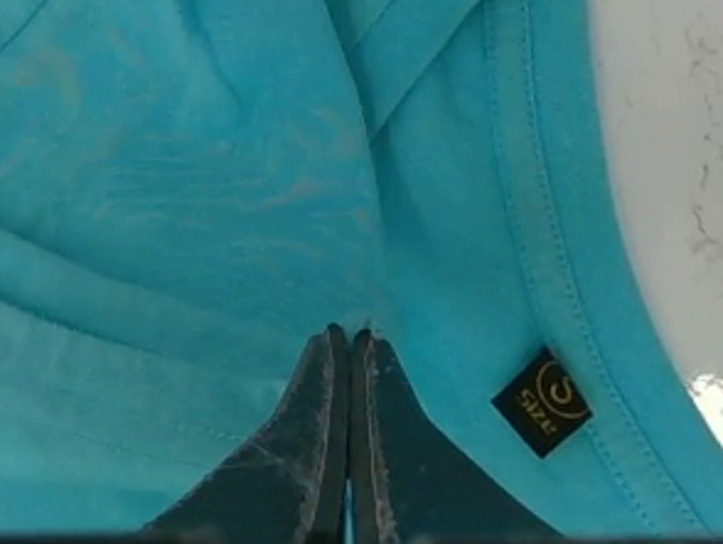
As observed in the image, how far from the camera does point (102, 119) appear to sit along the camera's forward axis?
0.23m

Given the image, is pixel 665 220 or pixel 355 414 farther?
pixel 665 220

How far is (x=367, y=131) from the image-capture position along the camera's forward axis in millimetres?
214

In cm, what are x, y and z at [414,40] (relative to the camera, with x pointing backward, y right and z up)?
(-21.1, 1.2, 5.1)

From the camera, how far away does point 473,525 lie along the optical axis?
80 mm

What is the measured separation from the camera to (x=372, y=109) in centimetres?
21.4

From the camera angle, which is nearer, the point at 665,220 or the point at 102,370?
the point at 665,220

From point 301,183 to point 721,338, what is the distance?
3.82 inches

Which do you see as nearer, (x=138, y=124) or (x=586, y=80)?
(x=586, y=80)

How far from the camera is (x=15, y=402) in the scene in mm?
241

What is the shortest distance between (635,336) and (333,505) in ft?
0.43

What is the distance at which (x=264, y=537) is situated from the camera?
0.08 m

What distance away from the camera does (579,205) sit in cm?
20.6

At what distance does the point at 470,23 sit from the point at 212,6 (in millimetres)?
61

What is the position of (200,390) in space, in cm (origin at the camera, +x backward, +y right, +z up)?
(-23.0, -3.8, -2.8)

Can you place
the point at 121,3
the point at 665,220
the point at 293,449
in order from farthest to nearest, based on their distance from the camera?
the point at 121,3
the point at 665,220
the point at 293,449

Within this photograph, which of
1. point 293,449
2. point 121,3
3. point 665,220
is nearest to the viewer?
point 293,449

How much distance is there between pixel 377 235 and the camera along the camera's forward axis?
0.702ft

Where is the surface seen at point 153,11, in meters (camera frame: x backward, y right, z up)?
(-0.226, -0.049, 0.062)

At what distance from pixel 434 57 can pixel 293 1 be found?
3.4cm

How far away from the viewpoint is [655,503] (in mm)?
203

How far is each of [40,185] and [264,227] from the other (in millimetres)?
59

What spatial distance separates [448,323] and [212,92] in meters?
0.08
